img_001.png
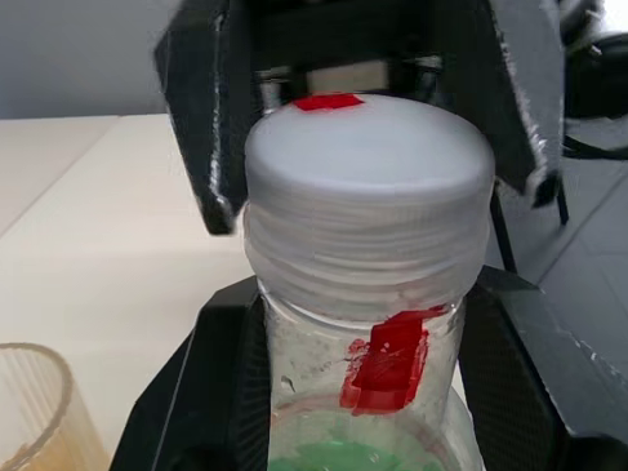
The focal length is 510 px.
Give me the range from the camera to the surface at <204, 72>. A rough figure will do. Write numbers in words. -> Eight centimetres
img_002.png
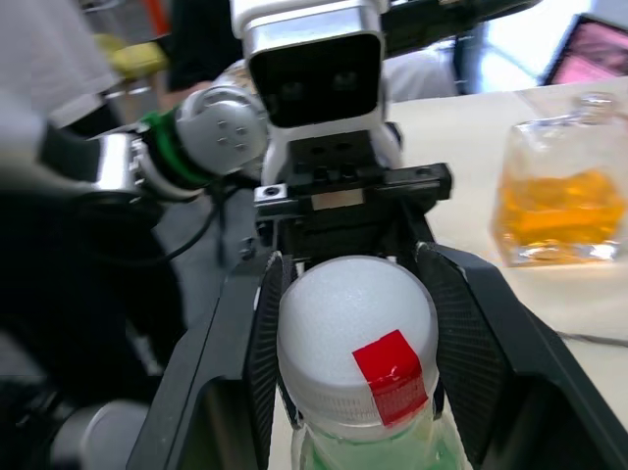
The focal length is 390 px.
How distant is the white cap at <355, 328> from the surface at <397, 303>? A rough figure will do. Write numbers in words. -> One centimetre
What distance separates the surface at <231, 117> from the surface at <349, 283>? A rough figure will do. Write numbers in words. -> Seventeen centimetres
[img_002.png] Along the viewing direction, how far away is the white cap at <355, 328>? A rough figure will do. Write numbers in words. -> Eight centimetres
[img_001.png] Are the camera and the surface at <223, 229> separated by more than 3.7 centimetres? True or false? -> True
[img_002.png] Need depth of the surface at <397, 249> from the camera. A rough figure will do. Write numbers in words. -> Fifteen centimetres
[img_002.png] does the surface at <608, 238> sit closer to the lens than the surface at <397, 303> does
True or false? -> False
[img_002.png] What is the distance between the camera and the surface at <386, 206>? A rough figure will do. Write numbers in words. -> Fourteen centimetres
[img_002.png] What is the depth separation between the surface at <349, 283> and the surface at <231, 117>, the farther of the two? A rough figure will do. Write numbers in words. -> Fourteen centimetres
